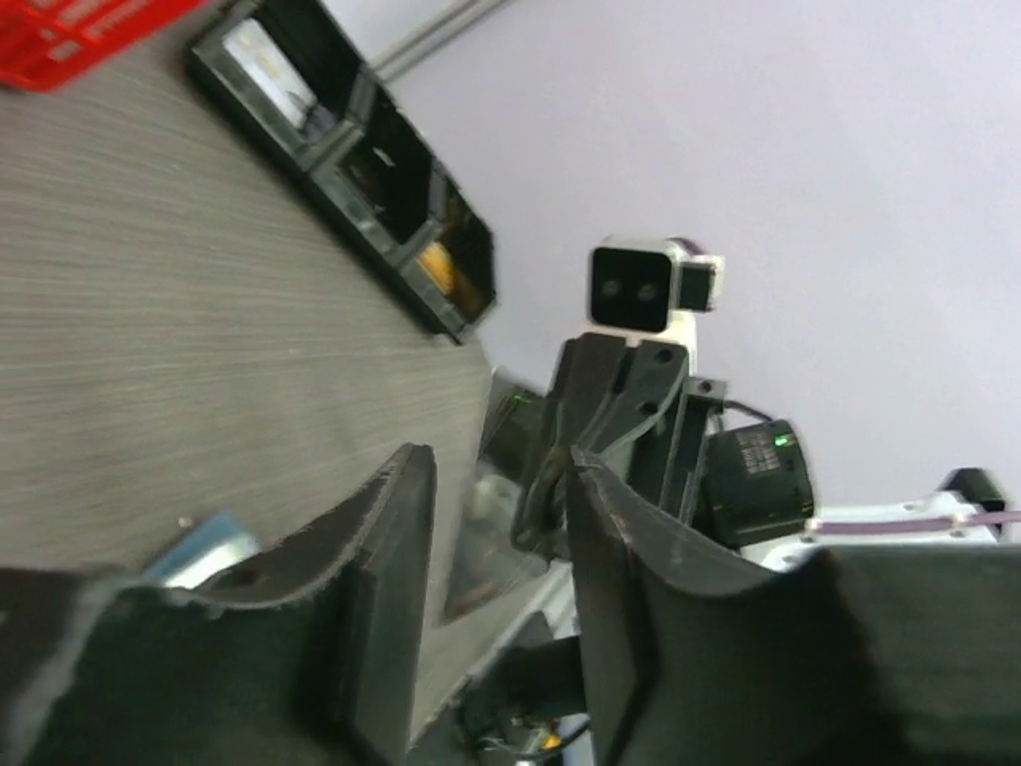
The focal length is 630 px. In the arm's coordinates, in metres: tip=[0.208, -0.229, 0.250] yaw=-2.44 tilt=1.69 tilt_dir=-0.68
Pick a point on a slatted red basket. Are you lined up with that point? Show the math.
Slatted red basket: pixel (55, 40)
Going straight down, the gripper lands: left of the picture
Offset right in the picture ≈ -0.164 m, ignoring height (the point only appears right of the landing spot because of the viewpoint)
Offset up in the picture ≈ 0.254 m
Picture right, in the arm's axes = (cos(yaw), sin(yaw)) = (cos(-2.44), sin(-2.44)) = (-0.764, -0.645)
Picture up, in the arm's axes = (-sin(yaw), cos(yaw)) = (0.645, -0.764)
Move = offset right * picture right + offset up * picture up = -0.164 * (-0.764, -0.645) + 0.254 * (0.645, -0.764) = (0.289, -0.088) m
Target = tip + move = (0.208, -0.229) + (0.289, -0.088) = (0.497, -0.317) m
Length of the move = sqrt(0.289^2 + (-0.088)^2) = 0.302 m
Lined up (within 0.02 m)? 0.302 >= 0.02, so no
